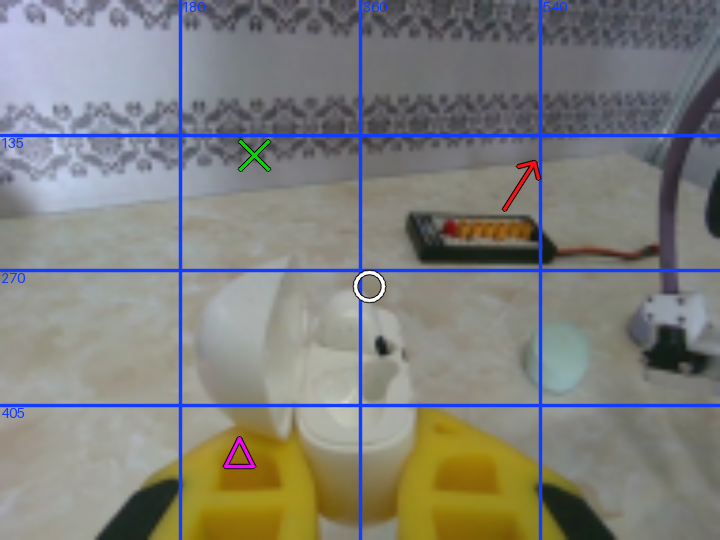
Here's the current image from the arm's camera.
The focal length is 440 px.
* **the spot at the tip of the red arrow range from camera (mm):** 694
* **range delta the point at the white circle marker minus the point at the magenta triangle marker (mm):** 327
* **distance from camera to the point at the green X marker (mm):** 498
